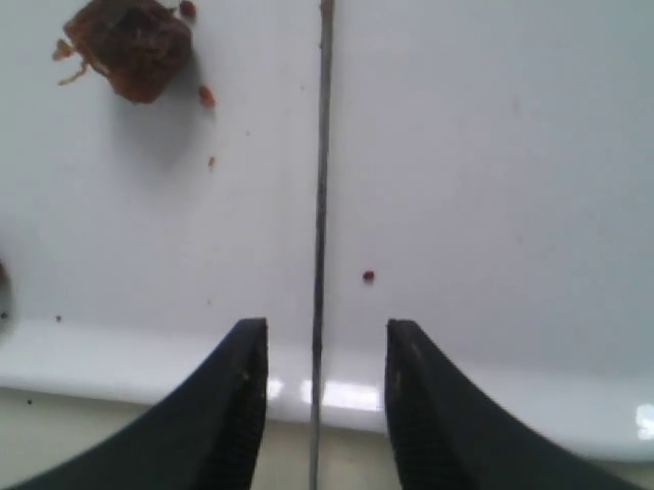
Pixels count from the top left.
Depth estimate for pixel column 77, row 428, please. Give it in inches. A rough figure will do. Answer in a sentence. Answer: The depth of pixel column 77, row 428 is 7 in.
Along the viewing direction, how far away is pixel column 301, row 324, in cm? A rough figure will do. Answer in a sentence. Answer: Pixel column 301, row 324 has a depth from the camera of 15 cm.
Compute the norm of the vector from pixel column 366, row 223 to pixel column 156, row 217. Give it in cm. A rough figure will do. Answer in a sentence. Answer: The real-world distance between pixel column 366, row 223 and pixel column 156, row 217 is approximately 6 cm.
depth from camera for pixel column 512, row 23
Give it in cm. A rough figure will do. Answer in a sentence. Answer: The range from the camera to pixel column 512, row 23 is 12 cm.
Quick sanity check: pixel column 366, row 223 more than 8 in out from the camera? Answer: no
